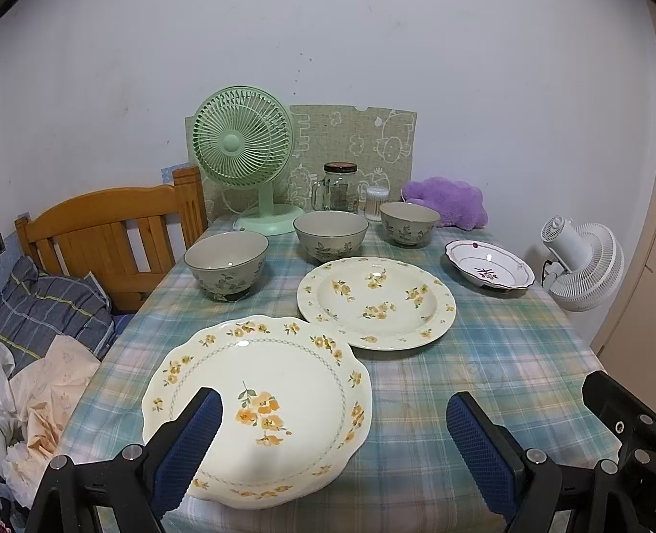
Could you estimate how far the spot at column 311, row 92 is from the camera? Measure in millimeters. The depth is 644 millimeters.
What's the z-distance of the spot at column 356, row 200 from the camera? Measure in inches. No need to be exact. Somewhere near 26 inches.
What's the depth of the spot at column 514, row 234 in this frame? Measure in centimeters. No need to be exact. I'd estimate 80 centimeters.
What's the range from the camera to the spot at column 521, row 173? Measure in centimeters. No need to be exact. Its depth is about 70 centimeters.
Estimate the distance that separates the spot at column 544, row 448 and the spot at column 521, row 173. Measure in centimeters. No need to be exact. Straight line: 77 centimeters.
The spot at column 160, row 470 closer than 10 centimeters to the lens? yep
